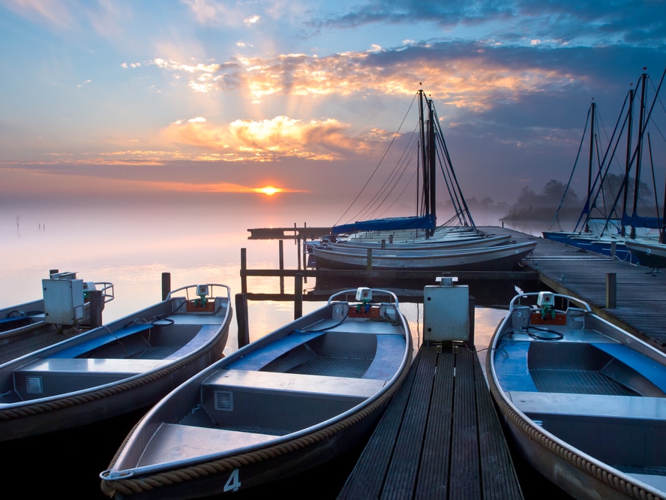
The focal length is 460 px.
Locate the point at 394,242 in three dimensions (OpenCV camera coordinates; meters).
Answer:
(3.39, -0.38, 25.35)

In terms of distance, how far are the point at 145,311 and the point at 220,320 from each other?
1.50 metres

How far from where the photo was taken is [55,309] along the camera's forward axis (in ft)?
30.7

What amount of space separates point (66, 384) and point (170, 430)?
2.70 m

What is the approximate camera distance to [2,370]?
19.2 feet

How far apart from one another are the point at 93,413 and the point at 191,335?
11.9ft

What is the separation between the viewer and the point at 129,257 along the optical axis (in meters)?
37.7

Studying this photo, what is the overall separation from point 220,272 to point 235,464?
2492 centimetres

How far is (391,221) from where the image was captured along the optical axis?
78.3 ft

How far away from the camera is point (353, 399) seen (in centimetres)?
508

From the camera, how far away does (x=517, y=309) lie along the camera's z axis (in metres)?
7.95

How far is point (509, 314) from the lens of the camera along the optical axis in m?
7.76

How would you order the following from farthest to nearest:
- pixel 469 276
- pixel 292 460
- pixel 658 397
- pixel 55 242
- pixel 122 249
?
pixel 55 242, pixel 122 249, pixel 469 276, pixel 658 397, pixel 292 460

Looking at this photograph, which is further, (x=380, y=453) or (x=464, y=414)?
(x=464, y=414)

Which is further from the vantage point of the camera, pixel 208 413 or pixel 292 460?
pixel 208 413

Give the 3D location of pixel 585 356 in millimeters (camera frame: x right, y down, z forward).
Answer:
(3866, 1628, 6991)

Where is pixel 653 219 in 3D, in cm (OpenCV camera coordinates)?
(1845, -173, 2646)

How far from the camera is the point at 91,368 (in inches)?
247

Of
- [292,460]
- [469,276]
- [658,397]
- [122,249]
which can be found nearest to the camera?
[292,460]

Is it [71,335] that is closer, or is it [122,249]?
[71,335]

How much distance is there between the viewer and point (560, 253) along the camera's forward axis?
2477 centimetres

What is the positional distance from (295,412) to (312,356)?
248 cm

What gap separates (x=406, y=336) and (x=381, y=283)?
38.4 ft
